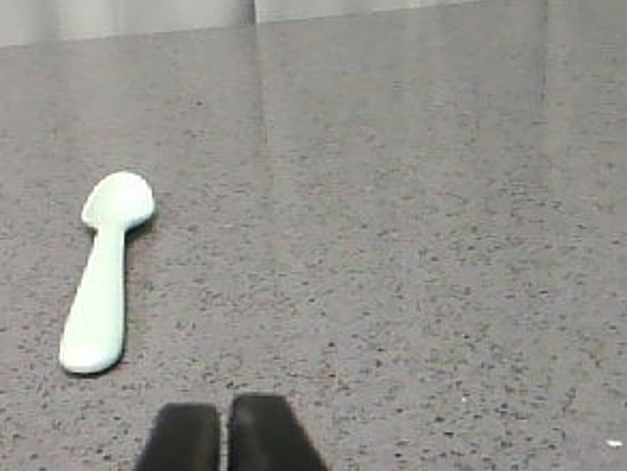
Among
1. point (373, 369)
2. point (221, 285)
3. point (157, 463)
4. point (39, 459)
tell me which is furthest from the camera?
point (221, 285)

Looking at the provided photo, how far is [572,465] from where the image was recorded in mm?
309

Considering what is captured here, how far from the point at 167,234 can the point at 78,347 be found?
10.6 centimetres

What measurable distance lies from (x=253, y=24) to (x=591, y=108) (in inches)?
12.08

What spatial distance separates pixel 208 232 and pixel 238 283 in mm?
52

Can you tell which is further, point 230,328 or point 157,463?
point 230,328

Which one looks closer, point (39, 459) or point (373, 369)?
point (39, 459)

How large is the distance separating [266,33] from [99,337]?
17.86 inches

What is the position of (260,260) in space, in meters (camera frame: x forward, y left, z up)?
(0.435, 0.022, -0.010)

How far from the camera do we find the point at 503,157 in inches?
20.85

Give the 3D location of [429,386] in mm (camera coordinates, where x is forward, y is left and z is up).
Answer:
(347, -36, -48)

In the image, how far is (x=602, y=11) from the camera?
0.778 meters

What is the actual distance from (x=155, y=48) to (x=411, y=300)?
423 mm

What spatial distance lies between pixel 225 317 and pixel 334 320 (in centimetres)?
4.0

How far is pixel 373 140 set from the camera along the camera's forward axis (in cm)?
56.3

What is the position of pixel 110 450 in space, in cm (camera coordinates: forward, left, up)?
(32.1, 6.2, -6.5)

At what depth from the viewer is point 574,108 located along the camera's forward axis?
0.590 meters

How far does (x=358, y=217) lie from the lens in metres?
0.471

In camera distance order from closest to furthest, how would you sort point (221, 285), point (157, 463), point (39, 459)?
point (157, 463)
point (39, 459)
point (221, 285)

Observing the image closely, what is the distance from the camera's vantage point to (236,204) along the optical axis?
490 millimetres

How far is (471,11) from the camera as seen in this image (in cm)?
80.3

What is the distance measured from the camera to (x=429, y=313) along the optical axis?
0.390 metres

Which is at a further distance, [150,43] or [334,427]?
[150,43]
